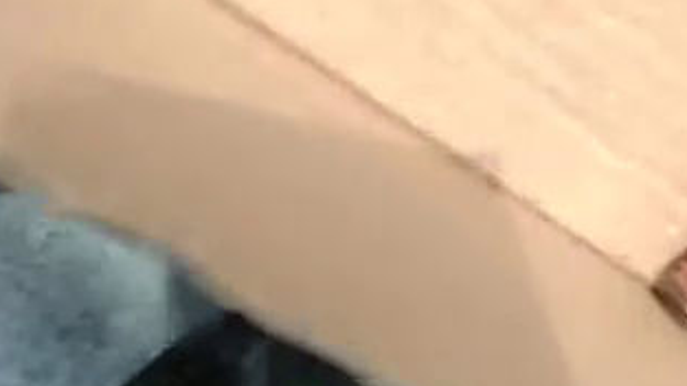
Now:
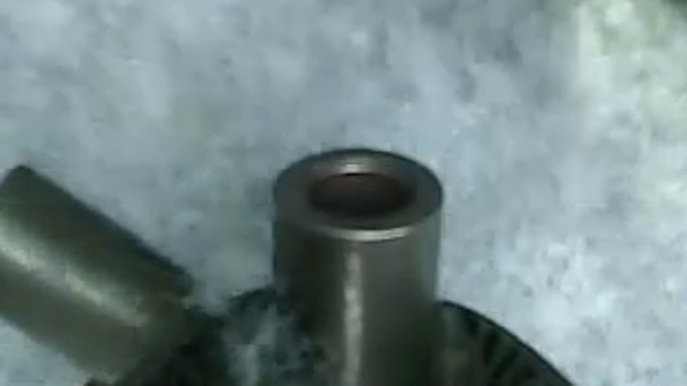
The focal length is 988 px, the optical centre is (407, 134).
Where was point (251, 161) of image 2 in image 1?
out of view
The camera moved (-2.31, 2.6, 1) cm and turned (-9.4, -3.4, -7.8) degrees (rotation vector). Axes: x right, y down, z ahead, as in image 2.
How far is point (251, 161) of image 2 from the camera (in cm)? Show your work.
Match in image 1: out of view, so can't triangulate
Depth ≈ 12.4 cm
